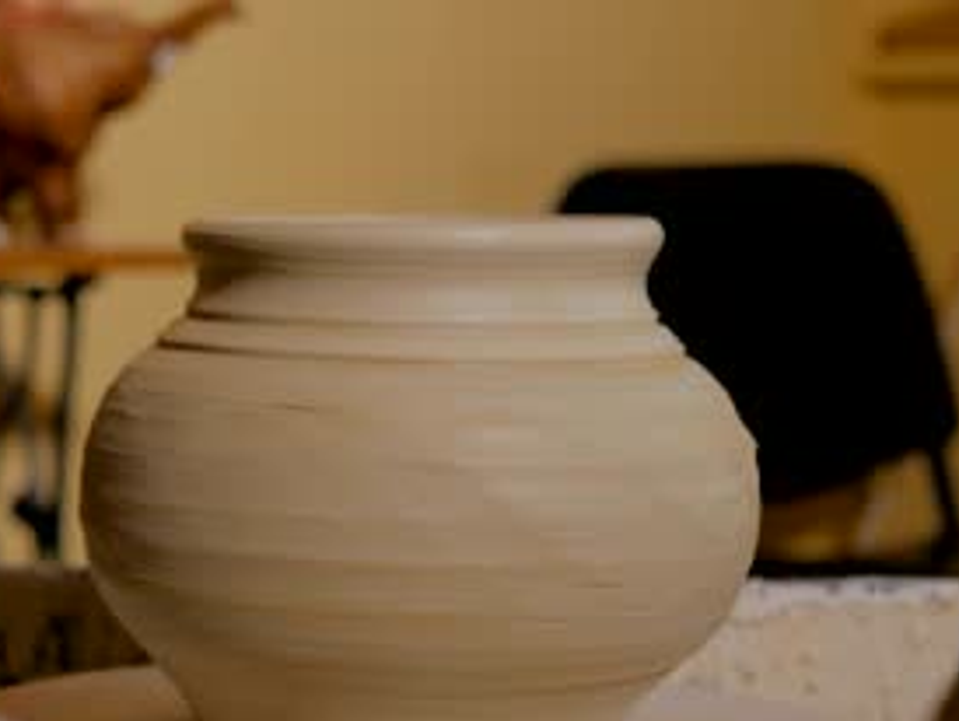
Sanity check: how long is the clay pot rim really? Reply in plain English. around 12.4 centimetres
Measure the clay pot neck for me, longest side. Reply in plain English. Around 11.6 centimetres long.
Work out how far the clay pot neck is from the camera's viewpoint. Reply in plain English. Maybe 87.8 centimetres.
